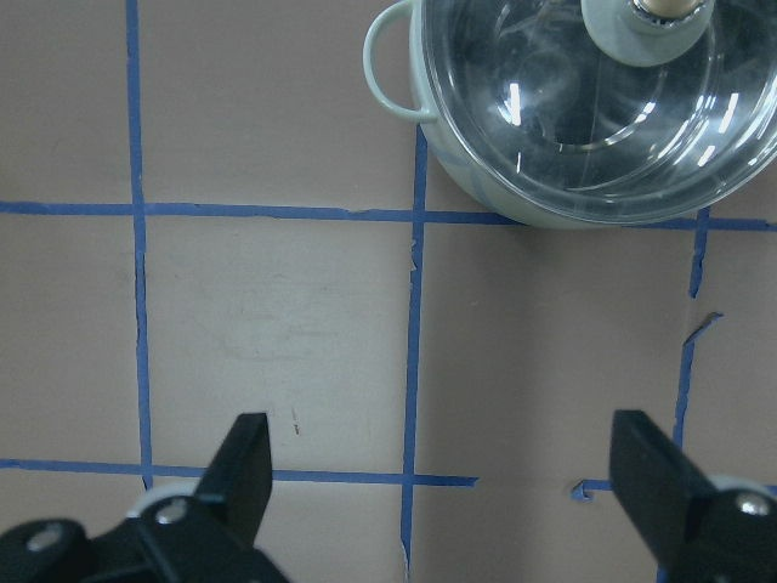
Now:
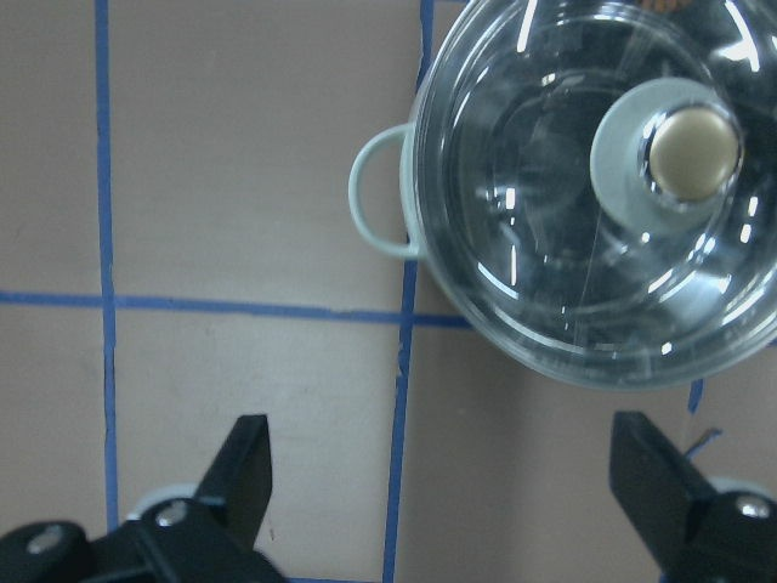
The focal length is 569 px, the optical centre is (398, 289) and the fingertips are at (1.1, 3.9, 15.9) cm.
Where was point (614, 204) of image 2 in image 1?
[605, 39]
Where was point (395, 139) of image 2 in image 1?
[405, 8]
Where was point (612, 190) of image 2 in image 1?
[602, 26]
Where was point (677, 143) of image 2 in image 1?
out of view
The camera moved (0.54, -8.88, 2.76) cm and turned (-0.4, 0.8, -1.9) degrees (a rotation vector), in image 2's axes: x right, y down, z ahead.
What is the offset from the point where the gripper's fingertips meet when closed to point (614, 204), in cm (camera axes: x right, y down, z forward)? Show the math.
Match in image 1: (605, 39)
Lens distortion: small
Corrected for the turn = (605, 39) rotated by (0.4, -0.8, 1.9) degrees = (605, 42)
Parallax in y = 42 - 204 = -162 px
Pixels from centre = 42 - 289 = -247 px
Depth = (focal length × move down - pixels from centre × move ahead) / parallax = (569 × (-8.88) - (-247) × 2.76) / (-162) = (-5052.72 - (-681.72)) / (-162) = -4371 / (-162) = 27.0 cm
Right of the camera = (x - centre x) × depth / focal length = (614 - 398) × 27.0 / 569 = 10.2 cm
Down from the camera = (y - centre y) × depth / focal length = (204 - 289) × 27.0 / 569 = -4.0 cm
Offset = (right, down, depth) - fingertips = (10.2, -4.0, 27.0) - (1.1, 3.9, 15.9) = (9.1, -7.9, 11.1) cm
Is that point where the fingertips would close? no
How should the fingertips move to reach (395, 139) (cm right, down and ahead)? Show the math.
Match in image 1: (405, 8)
Lens distortion: small
Corrected for the turn = (405, 8) rotated by (0.4, -0.8, 1.9) degrees = (406, 3)
Parallax in y = 3 - 139 = -136 px
Pixels from centre = 3 - 289 = -286 px
Depth = (focal length × move down - pixels from centre × move ahead) / parallax = (569 × (-8.88) - (-286) × 2.76) / (-136) = (-5052.72 - (-789.36)) / (-136) = -4263.36 / (-136) = 31.3 cm
Right of the camera = (x - centre x) × depth / focal length = (395 - 398) × 31.3 / 569 = -0.2 cm
Down from the camera = (y - centre y) × depth / focal length = (139 - 289) × 31.3 / 569 = -8.3 cm
Offset = (right, down, depth) - fingertips = (-0.2, -8.3, 31.3) - (1.1, 3.9, 15.9) = (-1.3, -12.2, 15.4) cm
Is that point where the fingertips would close? no
